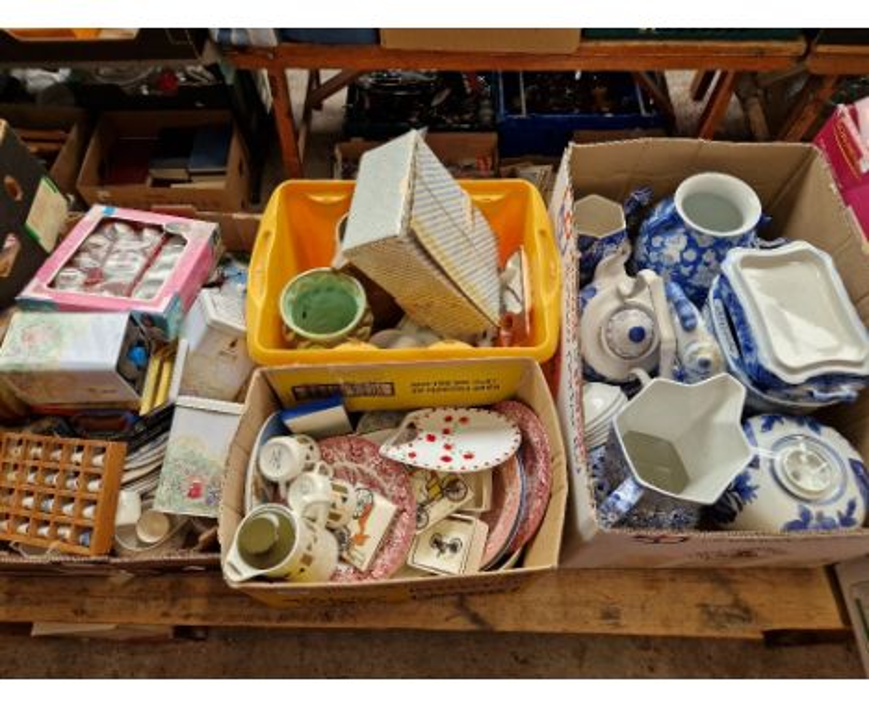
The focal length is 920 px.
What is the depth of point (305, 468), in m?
1.186
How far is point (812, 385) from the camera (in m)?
1.143
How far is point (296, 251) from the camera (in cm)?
139.0
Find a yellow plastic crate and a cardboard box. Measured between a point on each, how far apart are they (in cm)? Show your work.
Yellow plastic crate: pixel (314, 247), depth ≈ 141.1 cm
Cardboard box: pixel (398, 396), depth ≈ 123.7 cm
Offset in the image plane ≈ 25.7 cm
Depth offset = 141.1 - 123.7 = 17.4 cm
Total distance = √(offset in the image plane² + depth offset²) = √(25.7² + 17.4²) = 31.0 cm
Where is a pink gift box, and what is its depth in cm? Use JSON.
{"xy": [138, 307], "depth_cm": 127.8}
